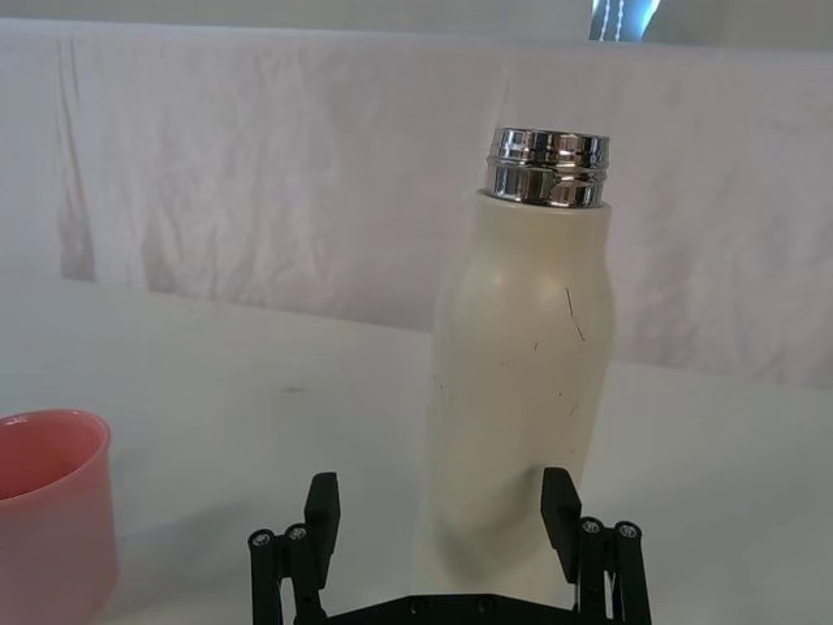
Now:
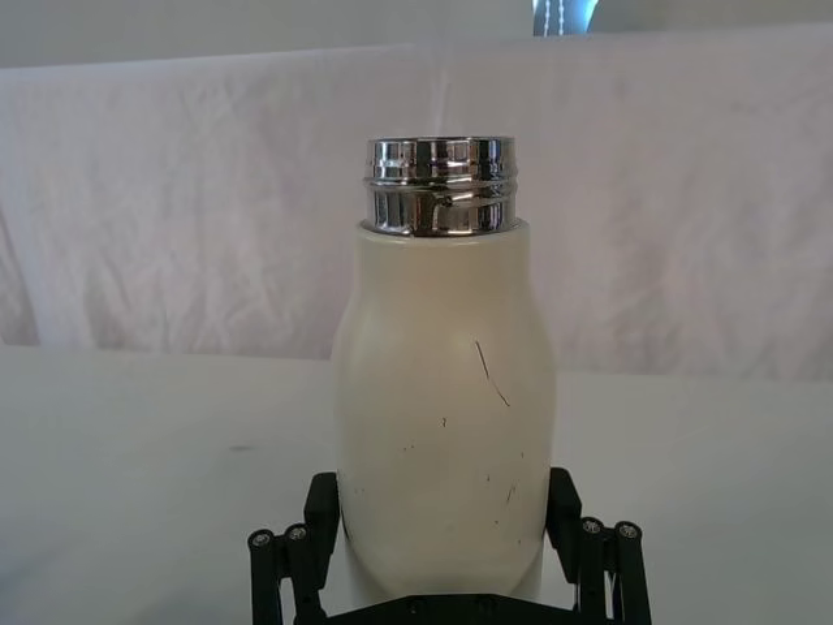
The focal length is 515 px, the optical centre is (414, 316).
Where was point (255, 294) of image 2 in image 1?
[303, 257]
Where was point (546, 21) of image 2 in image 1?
[603, 25]
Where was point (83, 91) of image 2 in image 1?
[164, 50]
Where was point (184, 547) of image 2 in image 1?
[251, 464]
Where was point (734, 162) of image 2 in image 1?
[770, 176]
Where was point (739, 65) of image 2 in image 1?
[787, 85]
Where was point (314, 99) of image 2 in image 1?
[381, 78]
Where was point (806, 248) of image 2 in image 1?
[828, 264]
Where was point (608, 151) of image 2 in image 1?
[652, 155]
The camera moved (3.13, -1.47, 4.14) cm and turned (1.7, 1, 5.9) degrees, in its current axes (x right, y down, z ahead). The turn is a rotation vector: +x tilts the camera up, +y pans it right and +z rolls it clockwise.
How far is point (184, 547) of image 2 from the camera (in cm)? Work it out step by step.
Match in image 1: (251, 464)
Lens distortion: small
With the camera's turn undone = (251, 464) rotated by (-1.7, -1, -5.9) degrees = (257, 498)
Shift in x = 257 − 184 = 73 px
Pixels from centre = 257 − 414 = -157 px
Depth = (focal length × move right − pixels from centre × move ahead) / shift = (515 × 3.13 − (-157) × 4.14) / 73 = (1611.95 − (-649.98)) / 73 = 2261.93 / 73 = 31.0 cm
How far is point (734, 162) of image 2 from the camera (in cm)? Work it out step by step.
Match in image 1: (770, 176)
Lens distortion: small
With the camera's turn undone = (770, 176) rotated by (-1.7, -1, -5.9) degrees = (739, 159)
Shift in x = 739 − 734 = 5 px, too small to triangulate
Estimated depth ≈ 48.8 cm
